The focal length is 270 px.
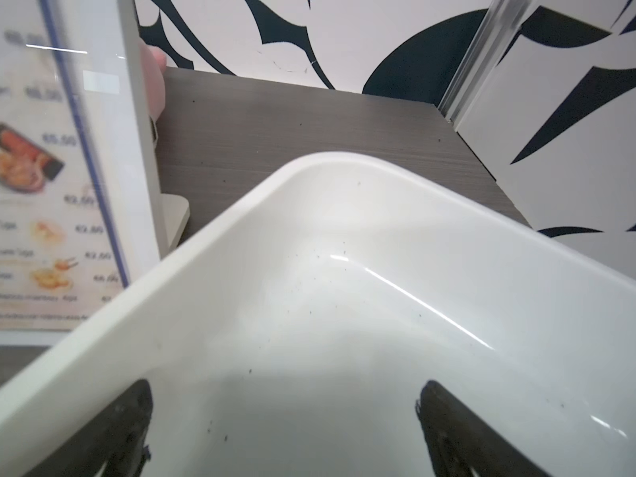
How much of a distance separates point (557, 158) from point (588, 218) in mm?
76

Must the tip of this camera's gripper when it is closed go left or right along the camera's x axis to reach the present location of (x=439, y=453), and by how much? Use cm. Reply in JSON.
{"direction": "right", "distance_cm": 4.6}

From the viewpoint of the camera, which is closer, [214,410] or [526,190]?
[214,410]

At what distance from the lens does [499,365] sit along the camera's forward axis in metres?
0.164

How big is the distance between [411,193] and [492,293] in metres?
0.073

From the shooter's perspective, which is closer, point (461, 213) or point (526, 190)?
point (461, 213)

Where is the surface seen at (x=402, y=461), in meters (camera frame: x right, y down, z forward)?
(0.037, 0.094, 0.123)

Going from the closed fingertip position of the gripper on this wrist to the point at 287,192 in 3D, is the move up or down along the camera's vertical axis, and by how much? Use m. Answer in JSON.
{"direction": "up", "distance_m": 0.072}

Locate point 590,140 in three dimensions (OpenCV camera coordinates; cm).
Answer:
(28.8, -9.7, 31.3)

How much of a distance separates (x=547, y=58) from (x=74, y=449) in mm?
522

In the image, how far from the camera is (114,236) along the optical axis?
0.105 m

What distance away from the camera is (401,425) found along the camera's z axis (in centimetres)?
13.2

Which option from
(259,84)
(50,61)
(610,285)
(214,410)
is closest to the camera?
(50,61)

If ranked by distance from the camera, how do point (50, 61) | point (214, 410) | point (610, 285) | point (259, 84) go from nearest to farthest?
point (50, 61) < point (214, 410) < point (610, 285) < point (259, 84)

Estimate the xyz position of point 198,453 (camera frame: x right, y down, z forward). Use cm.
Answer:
(-5.0, 8.4, 10.7)

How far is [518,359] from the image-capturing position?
16.6 cm

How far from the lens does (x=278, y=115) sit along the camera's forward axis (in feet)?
1.032

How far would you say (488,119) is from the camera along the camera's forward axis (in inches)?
17.38

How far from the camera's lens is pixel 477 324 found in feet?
0.561

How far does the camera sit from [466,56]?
44.0 cm

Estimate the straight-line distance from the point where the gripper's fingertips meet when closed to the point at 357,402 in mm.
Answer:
55

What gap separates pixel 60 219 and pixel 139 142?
1.84 inches

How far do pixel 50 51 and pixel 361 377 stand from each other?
0.173 meters

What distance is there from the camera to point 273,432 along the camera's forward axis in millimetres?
118

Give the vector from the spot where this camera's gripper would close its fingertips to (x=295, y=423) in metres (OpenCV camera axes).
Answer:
(-0.003, 0.029, 0.028)

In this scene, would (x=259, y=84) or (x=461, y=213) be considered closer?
(x=461, y=213)

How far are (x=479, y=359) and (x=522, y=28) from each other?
0.446 metres
